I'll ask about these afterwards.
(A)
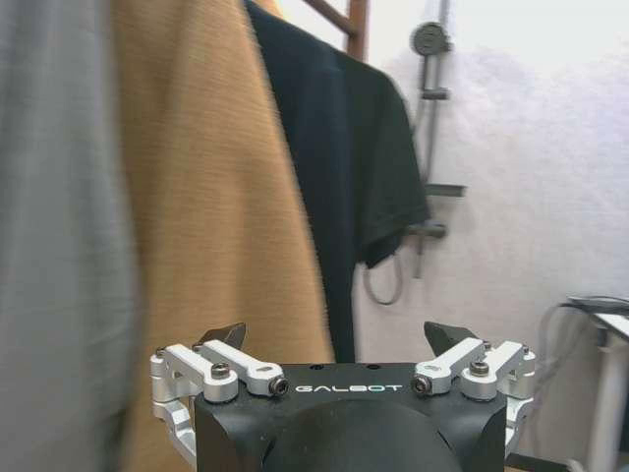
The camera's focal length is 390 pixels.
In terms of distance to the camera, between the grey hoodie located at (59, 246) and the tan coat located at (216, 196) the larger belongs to the tan coat.
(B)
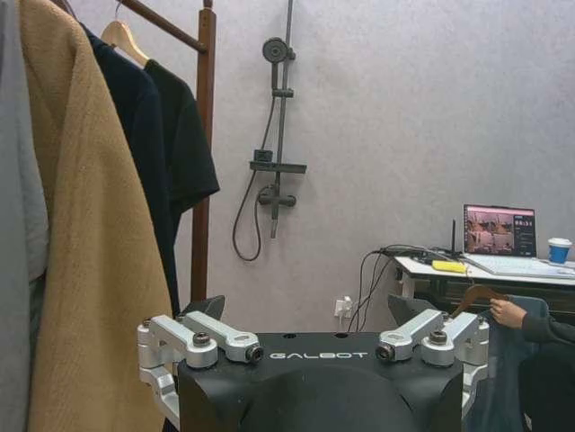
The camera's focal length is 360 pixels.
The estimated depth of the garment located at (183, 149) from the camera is 0.59 m.
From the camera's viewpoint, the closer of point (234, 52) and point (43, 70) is point (43, 70).
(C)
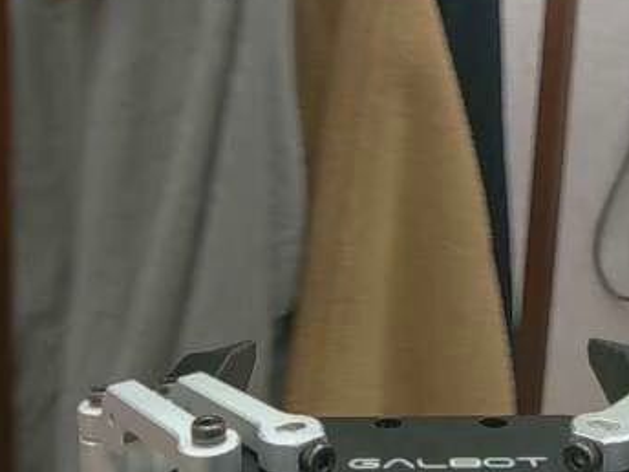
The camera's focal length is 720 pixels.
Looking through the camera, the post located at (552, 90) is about 0.95 m away.
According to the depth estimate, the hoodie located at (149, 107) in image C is 0.44 m from the camera.
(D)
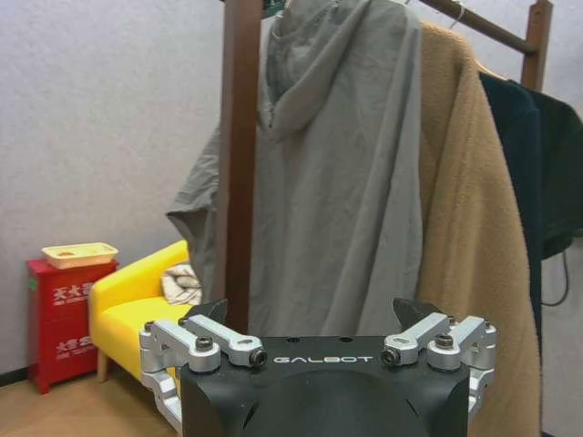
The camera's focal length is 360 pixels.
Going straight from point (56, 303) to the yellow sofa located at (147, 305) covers 0.39 m.
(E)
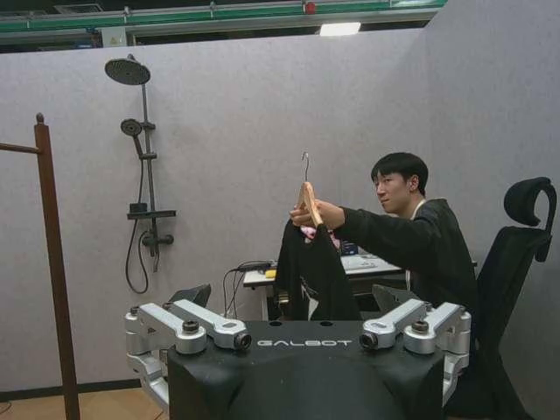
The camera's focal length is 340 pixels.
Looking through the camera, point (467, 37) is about 1.77 m away.
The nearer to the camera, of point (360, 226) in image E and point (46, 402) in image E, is point (360, 226) in image E.
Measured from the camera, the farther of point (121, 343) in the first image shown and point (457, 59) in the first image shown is point (457, 59) in the first image shown.
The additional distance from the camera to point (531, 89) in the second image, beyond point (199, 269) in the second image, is 0.67 m.
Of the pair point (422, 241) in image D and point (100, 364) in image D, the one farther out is point (100, 364) in image D.
